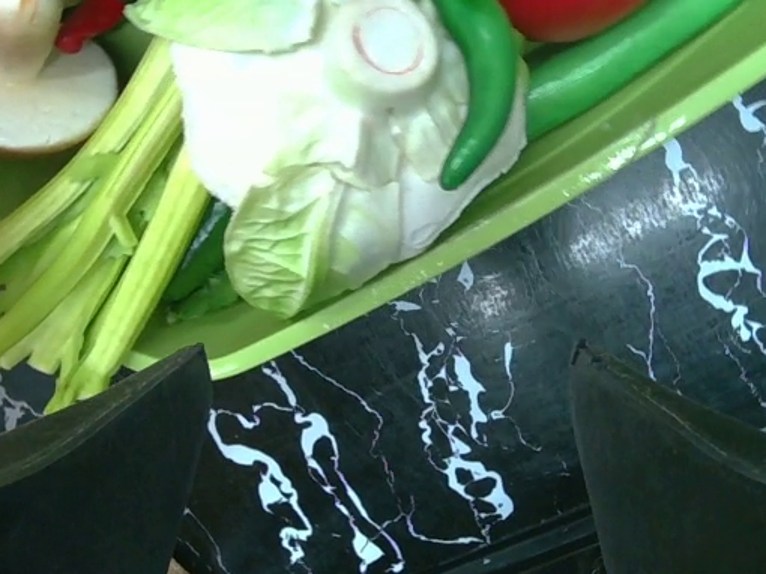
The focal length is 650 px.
Hey, can you tell whether the gripper is left or right of the pale toy cabbage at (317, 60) in this picture?
=> right
Is a 220 mm forward movement of the gripper going to undershoot the pale toy cabbage with the fingertips? Return a boolean.
=> false
